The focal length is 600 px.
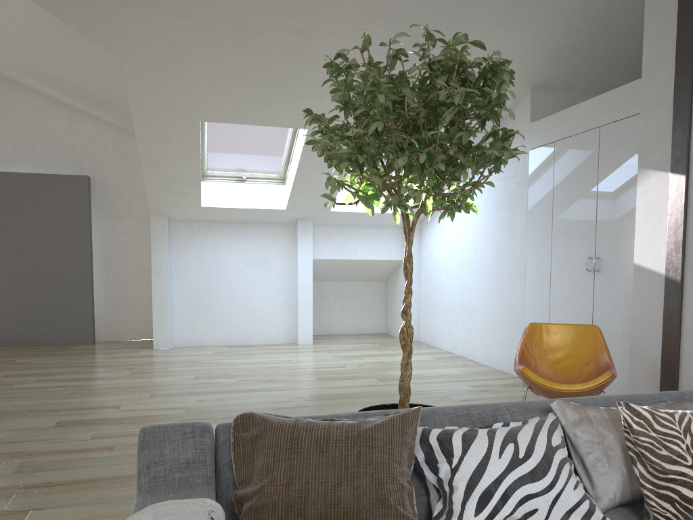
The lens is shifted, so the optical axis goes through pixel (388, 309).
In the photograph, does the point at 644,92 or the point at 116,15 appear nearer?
the point at 644,92

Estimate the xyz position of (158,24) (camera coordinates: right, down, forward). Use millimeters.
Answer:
(-1754, -2173, 4579)

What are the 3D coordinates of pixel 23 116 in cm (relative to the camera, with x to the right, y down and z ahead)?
(-481, -255, 792)

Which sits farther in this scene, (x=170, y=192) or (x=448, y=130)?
(x=170, y=192)

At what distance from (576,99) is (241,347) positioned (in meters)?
5.03

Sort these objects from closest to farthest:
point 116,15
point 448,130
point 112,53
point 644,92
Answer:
1. point 448,130
2. point 644,92
3. point 116,15
4. point 112,53

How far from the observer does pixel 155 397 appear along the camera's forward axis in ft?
16.6

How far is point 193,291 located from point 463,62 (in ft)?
21.4

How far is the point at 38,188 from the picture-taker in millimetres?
7765

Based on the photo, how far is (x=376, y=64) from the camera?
211 cm

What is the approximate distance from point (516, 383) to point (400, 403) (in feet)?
11.9

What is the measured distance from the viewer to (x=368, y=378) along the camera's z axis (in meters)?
5.95

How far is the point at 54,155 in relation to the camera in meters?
8.06

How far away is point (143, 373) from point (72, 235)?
2.98m

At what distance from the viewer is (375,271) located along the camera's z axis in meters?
9.09

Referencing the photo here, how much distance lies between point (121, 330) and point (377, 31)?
18.9 feet

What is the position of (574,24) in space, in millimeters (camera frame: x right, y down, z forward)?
(1556, -2388, 5020)

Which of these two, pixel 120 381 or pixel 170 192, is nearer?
pixel 120 381

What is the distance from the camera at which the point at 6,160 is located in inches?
311

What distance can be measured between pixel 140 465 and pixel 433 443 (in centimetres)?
82

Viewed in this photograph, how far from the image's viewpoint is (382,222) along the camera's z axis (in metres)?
8.49

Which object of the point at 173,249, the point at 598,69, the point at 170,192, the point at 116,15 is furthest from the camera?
the point at 173,249

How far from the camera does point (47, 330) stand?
7.93 metres
